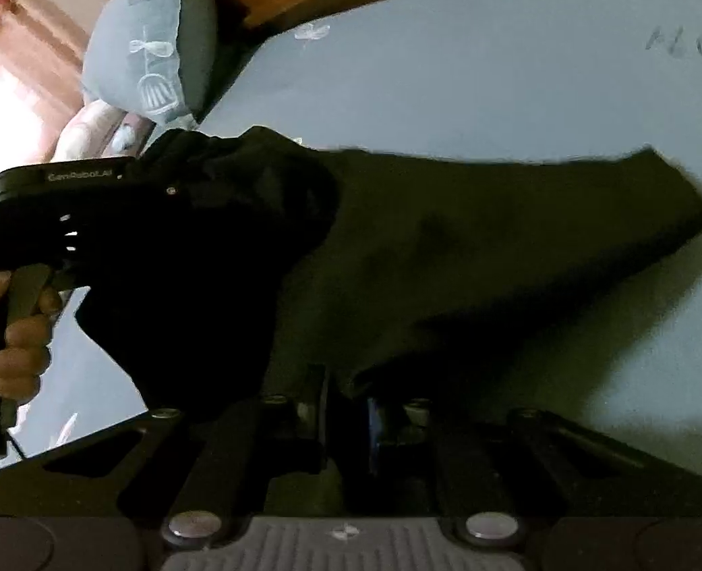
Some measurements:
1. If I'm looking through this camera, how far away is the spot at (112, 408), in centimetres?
44.3 centimetres
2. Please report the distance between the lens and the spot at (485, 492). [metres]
0.066 metres
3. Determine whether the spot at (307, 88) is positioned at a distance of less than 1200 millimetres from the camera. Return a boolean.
true
